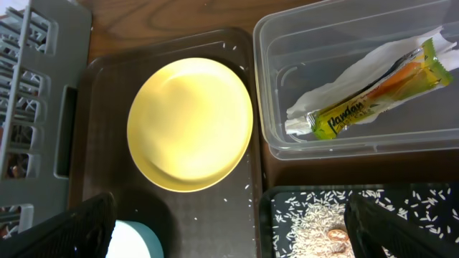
Prompt: If the left half of the photo were blacked out, could you still see the part of the dish rack at (45, 31)?
Response: No

Prompt: Mirror this picture across its horizontal midline: is the dish rack at (45, 31) now left or right of centre?
Response: Left

